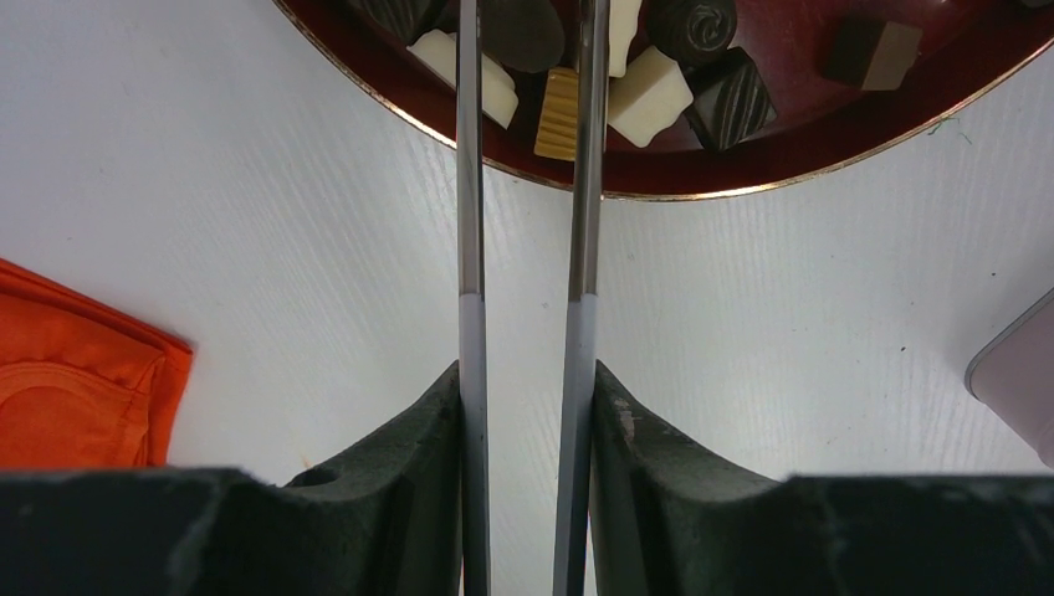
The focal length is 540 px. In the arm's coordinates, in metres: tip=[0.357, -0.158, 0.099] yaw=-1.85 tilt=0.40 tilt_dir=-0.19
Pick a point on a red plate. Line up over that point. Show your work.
Red plate: at (839, 123)
Going straight down, the gripper lands at: (537, 246)
Error right in the image ≈ 0.106 m
Error up in the image ≈ 0.053 m
Image right, in the arm's axes = (cos(yaw), sin(yaw)) = (cos(-1.85), sin(-1.85)) = (-0.276, -0.961)
Image up, in the arm's axes = (-sin(yaw), cos(yaw)) = (0.961, -0.276)
Move = error right * image right + error up * image up = 0.106 * (-0.276, -0.961) + 0.053 * (0.961, -0.276) = (0.022, -0.116) m
Goal = tip + move = (0.357, -0.158) + (0.022, -0.116) = (0.379, -0.274) m
Length of the move = sqrt(0.022^2 + (-0.116)^2) = 0.118 m
Already lined up (within 0.02 m)? 0.118 >= 0.02, so no
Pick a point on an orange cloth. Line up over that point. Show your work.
Orange cloth: at (93, 369)
Going straight down, the gripper lands at: (537, 246)
Error right in the image ≈ -0.194 m
Error up in the image ≈ -0.048 m
Image right, in the arm's axes = (cos(yaw), sin(yaw)) = (cos(-1.85), sin(-1.85)) = (-0.276, -0.961)
Image up, in the arm's axes = (-sin(yaw), cos(yaw)) = (0.961, -0.276)
Move = error right * image right + error up * image up = -0.194 * (-0.276, -0.961) + (-0.048) * (0.961, -0.276) = (0.007, 0.200) m
Goal = tip + move = (0.357, -0.158) + (0.007, 0.200) = (0.364, 0.042) m
Length of the move = sqrt(0.007^2 + 0.200^2) = 0.200 m
Already lined up (within 0.02 m)? 0.200 >= 0.02, so no
